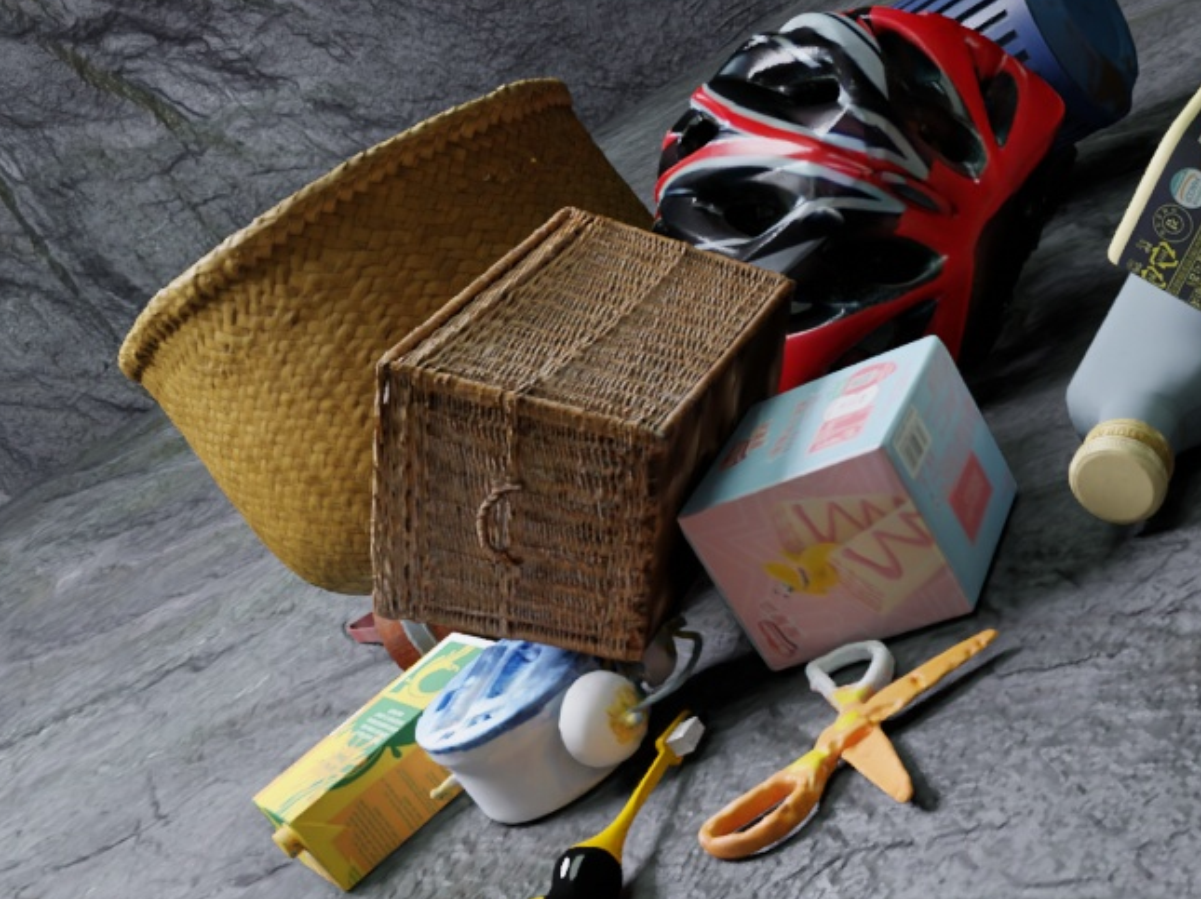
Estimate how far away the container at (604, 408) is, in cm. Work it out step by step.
Edges: (578, 208), (578, 651)
Real span ≈ 18.5 cm
Span in the image = 651 − 208 = 443 px
Focal length ≈ 1710 px
Distance = focal length × real span ÷ span in the image = 1710 × 18.5 ÷ 443 = 71.4 cm
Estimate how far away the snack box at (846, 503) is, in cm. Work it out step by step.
Edges: (705, 572), (1001, 450)
Real span ≈ 12.6 cm
Span in the image = √((1001 − 705)² + (572 − 450)²) = 320 px
Distance = focal length × real span ÷ span in the image = 1710 × 12.6 ÷ 320 = 67.3 cm
